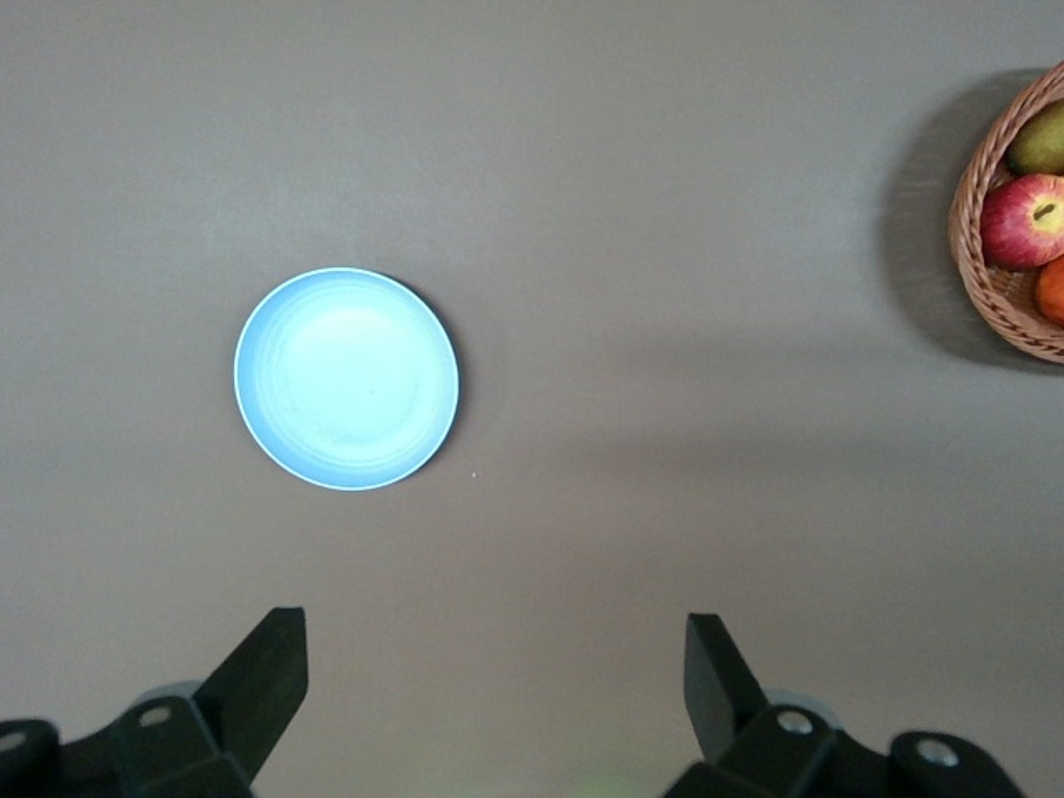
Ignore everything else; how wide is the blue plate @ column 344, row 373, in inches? 7.8 inches
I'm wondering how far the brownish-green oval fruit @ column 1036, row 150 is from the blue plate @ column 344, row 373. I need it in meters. 0.594 meters
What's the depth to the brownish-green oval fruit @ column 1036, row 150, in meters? 0.498 meters
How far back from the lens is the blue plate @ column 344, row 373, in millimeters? 585 millimeters
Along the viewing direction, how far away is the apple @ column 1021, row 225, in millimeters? 494 millimeters
